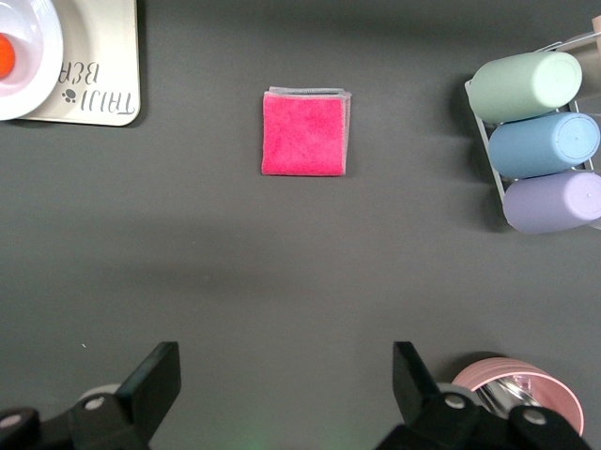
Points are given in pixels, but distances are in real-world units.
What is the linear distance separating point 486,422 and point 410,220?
471 mm

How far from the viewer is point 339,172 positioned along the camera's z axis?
1.713 ft

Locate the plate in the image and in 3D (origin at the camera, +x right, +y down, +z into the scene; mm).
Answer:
(34, 67), at (-385, -229, 516)

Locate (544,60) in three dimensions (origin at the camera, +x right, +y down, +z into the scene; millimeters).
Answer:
(237, -164, 354)

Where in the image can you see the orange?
(5,57)

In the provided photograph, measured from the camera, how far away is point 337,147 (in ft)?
1.681

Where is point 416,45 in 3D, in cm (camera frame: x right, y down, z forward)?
(15.6, -25.0, 49.8)

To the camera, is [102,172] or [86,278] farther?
[86,278]

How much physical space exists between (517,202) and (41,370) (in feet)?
2.650

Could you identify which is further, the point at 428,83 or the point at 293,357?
the point at 293,357

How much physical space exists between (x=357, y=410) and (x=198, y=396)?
280mm

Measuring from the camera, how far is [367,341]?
23.69 inches

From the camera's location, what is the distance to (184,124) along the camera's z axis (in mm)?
531

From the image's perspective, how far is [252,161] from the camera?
0.540m

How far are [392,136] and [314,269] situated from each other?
0.234m

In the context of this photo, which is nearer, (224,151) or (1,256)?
(224,151)

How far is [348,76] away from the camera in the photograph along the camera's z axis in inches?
20.05

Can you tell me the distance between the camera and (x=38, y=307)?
607 mm

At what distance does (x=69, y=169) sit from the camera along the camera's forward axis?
0.552 meters
